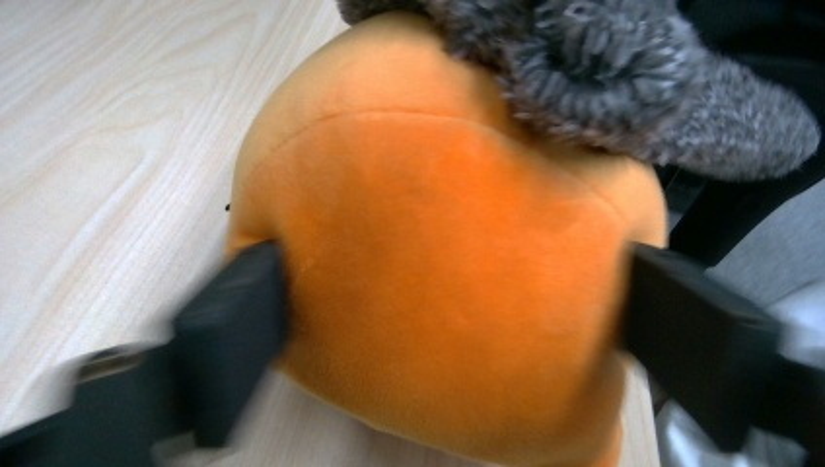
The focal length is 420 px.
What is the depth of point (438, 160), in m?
0.075
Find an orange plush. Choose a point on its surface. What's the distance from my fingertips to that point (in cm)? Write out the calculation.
Where the fingertips would meet: at (448, 261), depth ≈ 11.4 cm
Orange plush: at (454, 224), depth ≈ 7.6 cm
Forward = object depth − fingertip depth = 7.6 − 11.4 = -3.8 cm
Right of the fingertips ≈ -0.2 cm
Down from the fingertips ≈ -0.9 cm
Distance = √(forward² + right² + down²) = √((-3.8)² + (-0.2)² + (-0.9)²) = 3.9 cm
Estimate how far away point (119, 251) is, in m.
0.155
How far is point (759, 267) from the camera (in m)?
1.176
